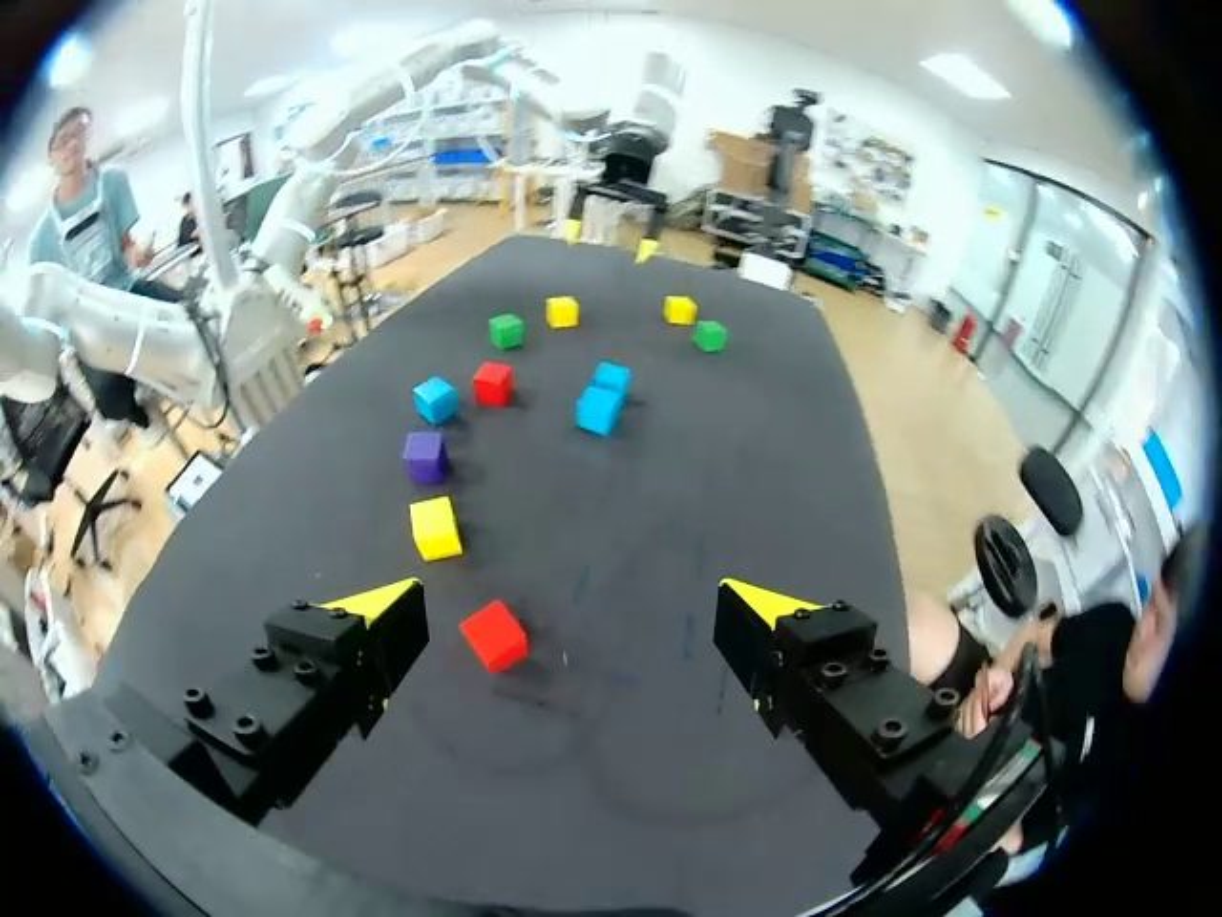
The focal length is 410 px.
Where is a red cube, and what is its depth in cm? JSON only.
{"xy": [493, 631], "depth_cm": 21.7}
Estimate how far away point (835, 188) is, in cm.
287.9
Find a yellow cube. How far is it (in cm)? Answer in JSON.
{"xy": [434, 530], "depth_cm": 26.3}
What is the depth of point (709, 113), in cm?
274.5
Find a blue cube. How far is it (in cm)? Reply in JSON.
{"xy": [434, 396], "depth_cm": 36.1}
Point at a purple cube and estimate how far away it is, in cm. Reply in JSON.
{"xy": [426, 463], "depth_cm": 31.0}
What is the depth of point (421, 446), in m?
0.315
